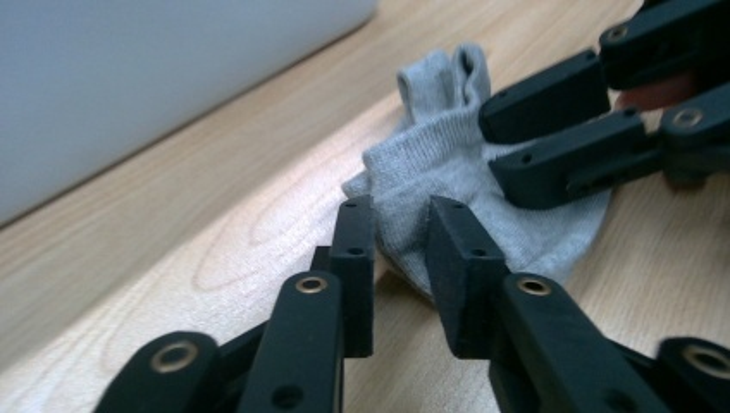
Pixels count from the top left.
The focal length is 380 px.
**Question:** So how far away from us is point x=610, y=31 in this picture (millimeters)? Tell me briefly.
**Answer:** Point x=610, y=31 sits 114 millimetres from the camera.

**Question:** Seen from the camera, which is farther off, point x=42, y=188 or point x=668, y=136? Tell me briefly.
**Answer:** Seen from the camera, of point x=42, y=188 and point x=668, y=136 the further one is point x=42, y=188.

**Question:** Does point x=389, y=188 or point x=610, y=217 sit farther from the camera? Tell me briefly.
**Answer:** Of the pair point x=389, y=188 and point x=610, y=217, the one farther out is point x=610, y=217.

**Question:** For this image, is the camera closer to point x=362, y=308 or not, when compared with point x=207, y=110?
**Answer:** yes

